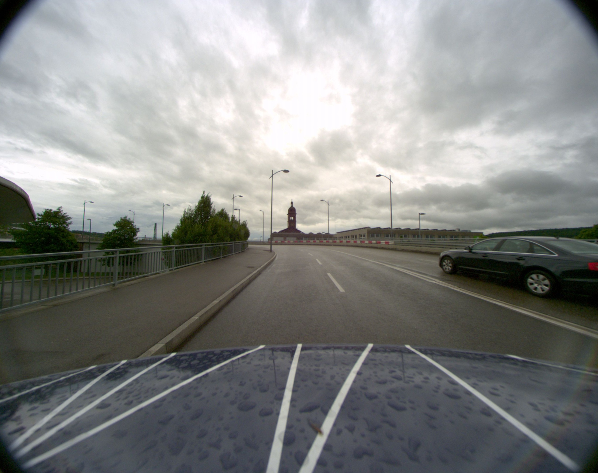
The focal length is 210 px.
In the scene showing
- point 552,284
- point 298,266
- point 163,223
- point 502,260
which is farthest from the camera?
point 163,223

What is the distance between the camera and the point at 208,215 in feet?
42.2

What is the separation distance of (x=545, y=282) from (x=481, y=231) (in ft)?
292

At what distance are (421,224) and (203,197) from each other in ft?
80.1

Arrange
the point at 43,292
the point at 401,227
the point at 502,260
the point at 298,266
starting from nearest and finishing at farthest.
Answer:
the point at 43,292 < the point at 502,260 < the point at 298,266 < the point at 401,227

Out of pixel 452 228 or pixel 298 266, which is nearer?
pixel 298 266

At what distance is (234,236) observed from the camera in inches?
712

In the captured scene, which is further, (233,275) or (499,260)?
(233,275)

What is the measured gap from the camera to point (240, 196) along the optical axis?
36.4 metres

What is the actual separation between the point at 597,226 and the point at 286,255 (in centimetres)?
1857

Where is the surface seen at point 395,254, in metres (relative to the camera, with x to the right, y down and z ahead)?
(7.96, 1.34, 17.63)

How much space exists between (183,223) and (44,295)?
847 cm

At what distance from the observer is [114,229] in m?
38.8

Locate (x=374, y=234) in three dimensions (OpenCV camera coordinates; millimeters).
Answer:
(23811, -1561, 67679)

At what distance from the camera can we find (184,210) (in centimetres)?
1247

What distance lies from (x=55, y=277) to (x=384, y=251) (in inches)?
839

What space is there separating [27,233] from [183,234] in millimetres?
43782

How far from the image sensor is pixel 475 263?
6.84 m

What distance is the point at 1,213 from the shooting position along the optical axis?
13292 mm

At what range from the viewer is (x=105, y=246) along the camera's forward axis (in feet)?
128

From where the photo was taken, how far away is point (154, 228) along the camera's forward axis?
75.4m

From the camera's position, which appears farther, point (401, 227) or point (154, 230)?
point (154, 230)

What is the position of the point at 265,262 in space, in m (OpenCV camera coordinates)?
(-2.15, 1.48, 13.21)
